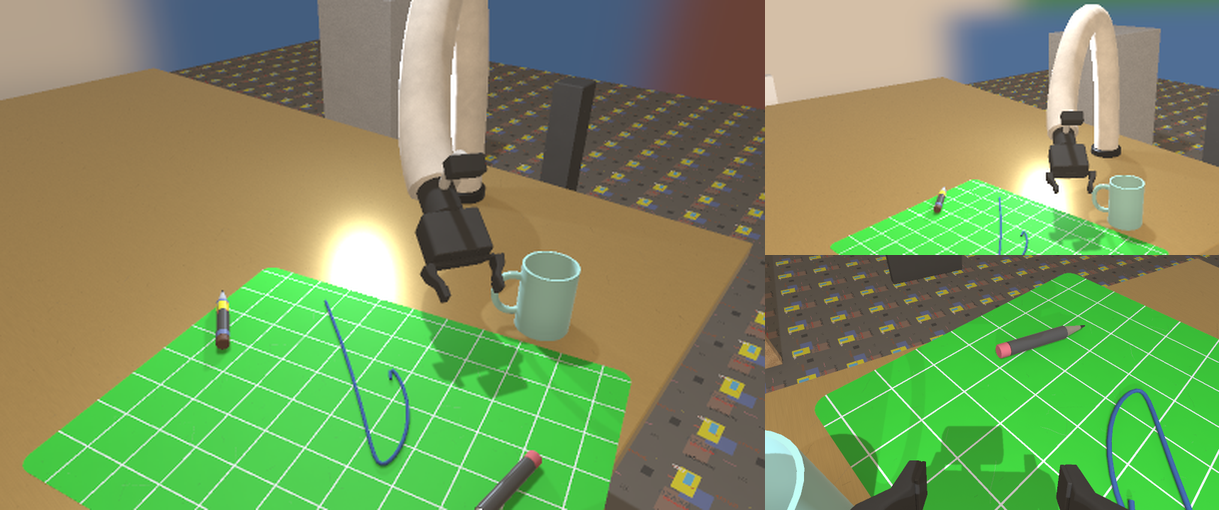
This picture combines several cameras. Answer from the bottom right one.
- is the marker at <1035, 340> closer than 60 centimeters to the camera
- Yes.
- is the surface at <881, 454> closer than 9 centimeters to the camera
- No.
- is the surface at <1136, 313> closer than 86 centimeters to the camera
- Yes.
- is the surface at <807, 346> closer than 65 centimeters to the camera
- No.
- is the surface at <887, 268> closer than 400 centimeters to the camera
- Yes.
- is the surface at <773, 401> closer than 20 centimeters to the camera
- No.
